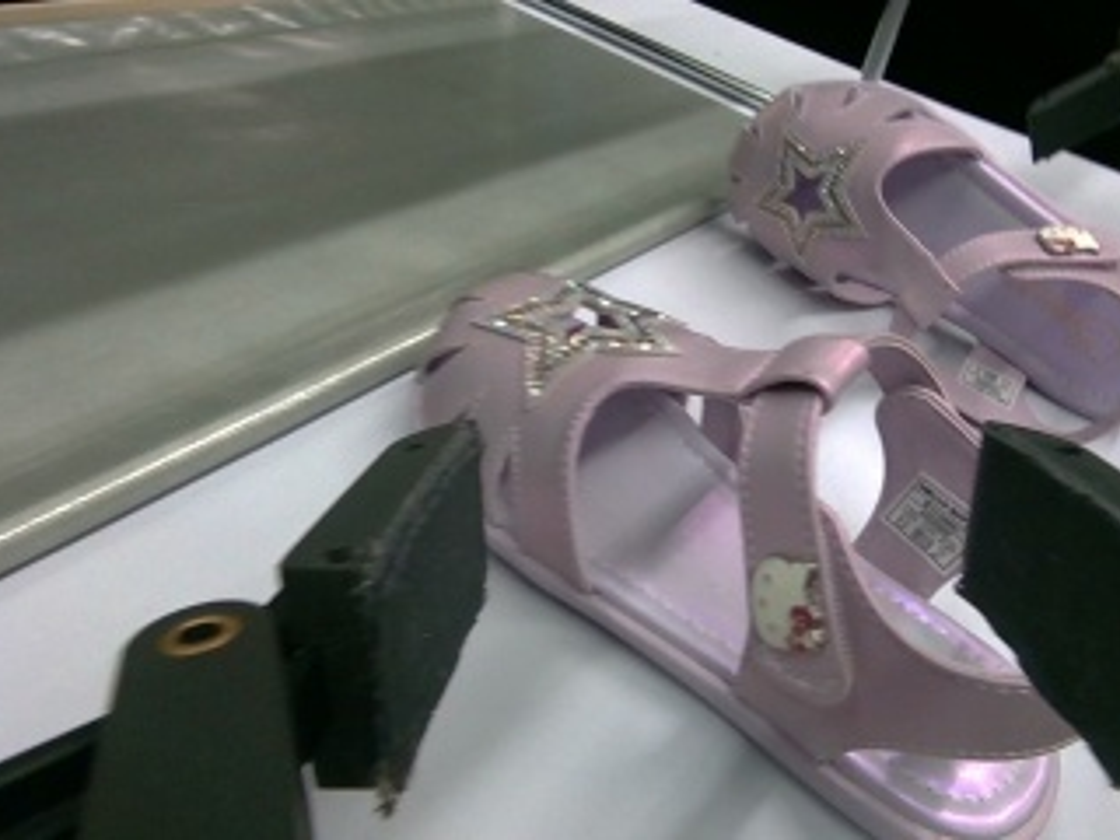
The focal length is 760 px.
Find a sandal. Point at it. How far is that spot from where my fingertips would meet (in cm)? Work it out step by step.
Where the fingertips would meet: pixel (730, 463), depth: about 11.2 cm
Sandal: pixel (659, 516), depth: about 18.2 cm
Ahead = object depth - fingertip depth = 18.2 - 11.2 = 7.0 cm
Right of the fingertips: about -1.0 cm
Down from the fingertips: about 1.7 cm
Distance = sqrt(ahead^2 + right^2 + down^2) = sqrt(7.0^2 + (-1.0)^2 + 1.7^2) = 7.3 cm
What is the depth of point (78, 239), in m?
0.23
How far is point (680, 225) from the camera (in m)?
0.30
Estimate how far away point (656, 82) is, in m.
0.41
